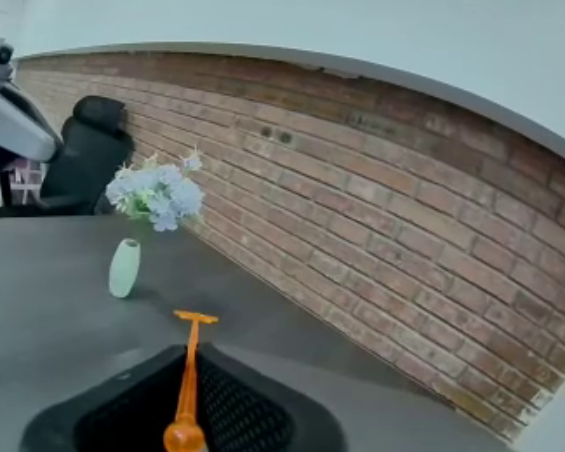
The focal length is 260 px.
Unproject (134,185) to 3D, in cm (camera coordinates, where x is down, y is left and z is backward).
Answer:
(-6.2, 21.8, -34.6)

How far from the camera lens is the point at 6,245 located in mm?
374

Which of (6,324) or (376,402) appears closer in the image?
(6,324)

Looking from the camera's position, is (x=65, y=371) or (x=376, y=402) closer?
(x=65, y=371)

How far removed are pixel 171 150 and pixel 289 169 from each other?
0.524 m

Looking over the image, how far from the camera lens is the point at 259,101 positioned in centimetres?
83.0

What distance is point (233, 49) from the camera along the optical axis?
747 millimetres

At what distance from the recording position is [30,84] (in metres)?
1.801

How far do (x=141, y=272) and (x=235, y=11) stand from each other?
837 millimetres

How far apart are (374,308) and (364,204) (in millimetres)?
284

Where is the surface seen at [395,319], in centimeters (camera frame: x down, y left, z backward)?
(24.8, -31.4, -71.6)

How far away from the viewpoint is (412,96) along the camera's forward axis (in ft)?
2.193

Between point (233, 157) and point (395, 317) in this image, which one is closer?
point (395, 317)

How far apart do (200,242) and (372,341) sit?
635mm

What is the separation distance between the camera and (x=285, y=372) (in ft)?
1.693

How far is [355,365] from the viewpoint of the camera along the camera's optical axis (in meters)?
0.642

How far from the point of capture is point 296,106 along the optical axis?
78.8 cm
